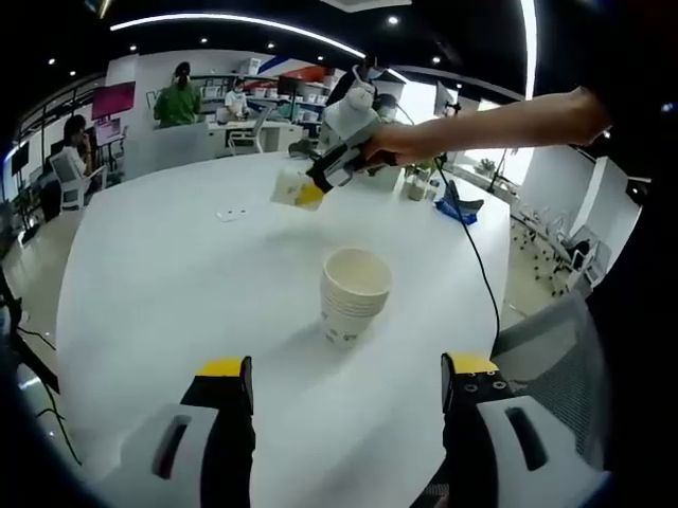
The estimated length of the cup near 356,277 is 5 inches.
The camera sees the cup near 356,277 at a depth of 10 inches.
